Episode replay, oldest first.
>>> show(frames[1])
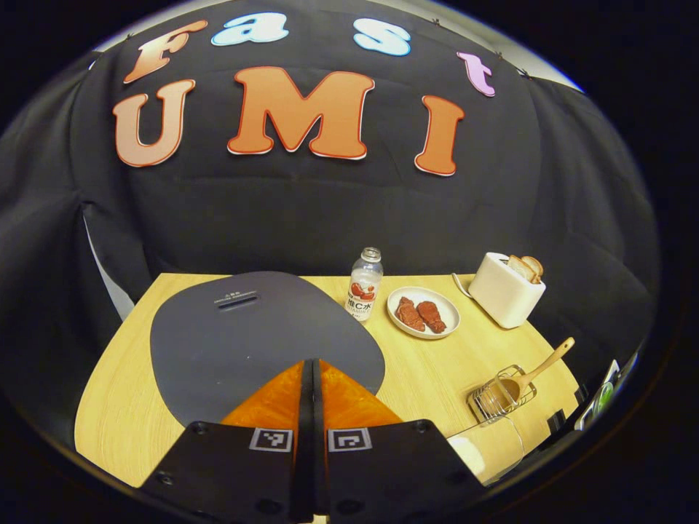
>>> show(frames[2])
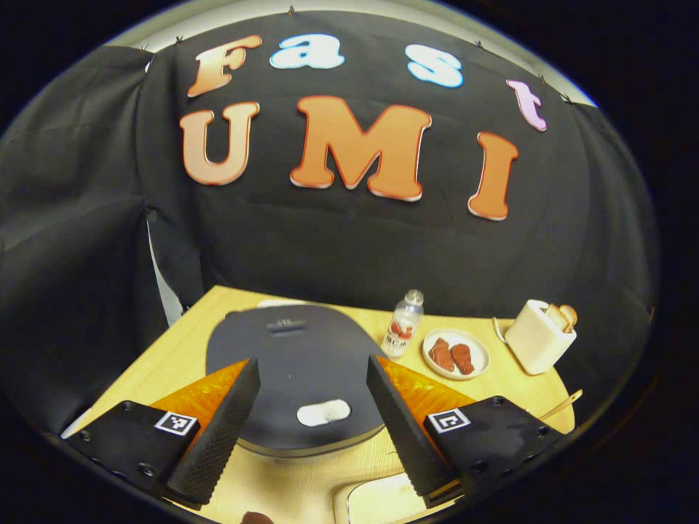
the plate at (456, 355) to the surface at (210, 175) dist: 94 cm
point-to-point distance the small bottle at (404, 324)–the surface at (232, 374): 40 cm
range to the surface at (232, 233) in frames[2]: 70 cm
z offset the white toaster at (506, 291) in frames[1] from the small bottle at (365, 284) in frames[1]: 8 cm
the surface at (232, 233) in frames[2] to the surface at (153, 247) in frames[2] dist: 42 cm
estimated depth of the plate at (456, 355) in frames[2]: 51 cm
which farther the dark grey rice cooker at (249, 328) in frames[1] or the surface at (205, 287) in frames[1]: The surface at (205, 287) in frames[1]
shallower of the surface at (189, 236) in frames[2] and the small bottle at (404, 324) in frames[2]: The small bottle at (404, 324) in frames[2]
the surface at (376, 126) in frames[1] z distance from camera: 52 cm
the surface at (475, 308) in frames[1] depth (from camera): 63 cm
